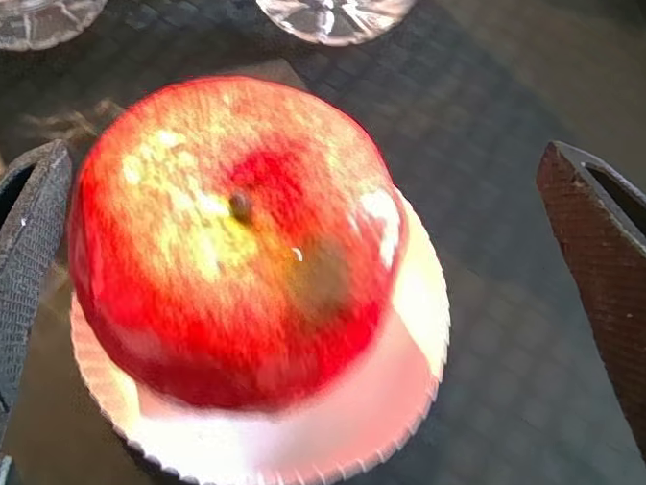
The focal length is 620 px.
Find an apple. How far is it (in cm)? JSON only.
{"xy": [235, 221], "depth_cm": 11.8}
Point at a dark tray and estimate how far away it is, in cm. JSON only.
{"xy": [614, 31], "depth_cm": 23.7}
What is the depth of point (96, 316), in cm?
12.5
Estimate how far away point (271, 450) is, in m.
0.149
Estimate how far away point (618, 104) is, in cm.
22.1
